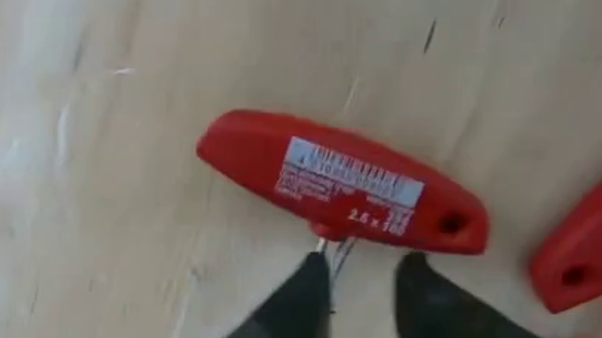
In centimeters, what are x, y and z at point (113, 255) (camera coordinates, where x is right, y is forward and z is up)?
(-5.4, 13.9, -2.5)

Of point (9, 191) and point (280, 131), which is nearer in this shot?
point (280, 131)

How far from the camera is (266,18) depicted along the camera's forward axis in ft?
0.402

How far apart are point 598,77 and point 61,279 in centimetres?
15.7

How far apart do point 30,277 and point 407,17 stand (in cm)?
12.9

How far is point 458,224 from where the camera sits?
0.375ft

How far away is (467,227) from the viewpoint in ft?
0.369

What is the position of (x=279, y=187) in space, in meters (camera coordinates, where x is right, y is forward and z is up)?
(-0.005, 0.111, -0.004)

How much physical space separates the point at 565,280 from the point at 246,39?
10.2 centimetres

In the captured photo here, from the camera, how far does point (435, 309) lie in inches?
2.96

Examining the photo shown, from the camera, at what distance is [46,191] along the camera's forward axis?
0.136 metres

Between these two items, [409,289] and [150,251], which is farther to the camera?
[150,251]

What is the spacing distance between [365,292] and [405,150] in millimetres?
42

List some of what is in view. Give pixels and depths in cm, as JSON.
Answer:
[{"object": "red T-handled key", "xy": [341, 200], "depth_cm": 11.0}]

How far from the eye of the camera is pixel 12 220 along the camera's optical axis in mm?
139

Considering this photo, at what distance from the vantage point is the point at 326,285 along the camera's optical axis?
0.279 ft

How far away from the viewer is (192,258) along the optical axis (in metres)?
0.136

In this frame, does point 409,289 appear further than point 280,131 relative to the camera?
No
